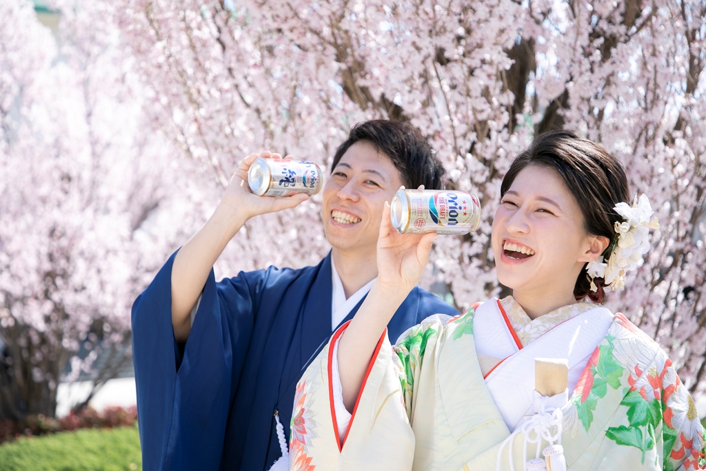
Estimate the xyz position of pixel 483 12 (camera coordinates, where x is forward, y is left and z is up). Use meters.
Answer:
(2.65, -0.52, 0.88)

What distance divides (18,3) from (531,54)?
240 inches

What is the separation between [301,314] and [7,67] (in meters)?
6.21

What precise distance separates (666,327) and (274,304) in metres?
1.96

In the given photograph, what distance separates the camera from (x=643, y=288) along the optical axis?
3.00 metres

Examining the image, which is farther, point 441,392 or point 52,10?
point 52,10

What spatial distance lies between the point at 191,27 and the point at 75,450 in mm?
3525

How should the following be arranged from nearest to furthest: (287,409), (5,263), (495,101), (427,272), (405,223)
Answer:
(405,223), (287,409), (495,101), (427,272), (5,263)

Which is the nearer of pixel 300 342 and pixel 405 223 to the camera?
pixel 405 223

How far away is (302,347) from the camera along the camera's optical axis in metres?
2.22

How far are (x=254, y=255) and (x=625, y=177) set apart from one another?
2412 mm

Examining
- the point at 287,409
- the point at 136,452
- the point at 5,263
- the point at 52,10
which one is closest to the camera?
the point at 287,409

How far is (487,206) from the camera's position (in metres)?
2.93

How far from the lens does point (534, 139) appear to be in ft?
6.35

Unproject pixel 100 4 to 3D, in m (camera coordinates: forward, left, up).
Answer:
(6.64, 2.51, 2.29)

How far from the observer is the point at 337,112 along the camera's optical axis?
3289mm

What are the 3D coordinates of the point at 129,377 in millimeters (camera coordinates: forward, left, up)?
(9305, 3111, -1975)

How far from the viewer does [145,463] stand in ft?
7.19

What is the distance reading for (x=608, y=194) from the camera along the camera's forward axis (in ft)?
5.78

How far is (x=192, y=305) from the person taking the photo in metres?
2.21

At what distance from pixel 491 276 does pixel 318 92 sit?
1.22 metres

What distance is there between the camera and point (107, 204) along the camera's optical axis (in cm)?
705

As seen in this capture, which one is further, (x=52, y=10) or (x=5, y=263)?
(x=52, y=10)
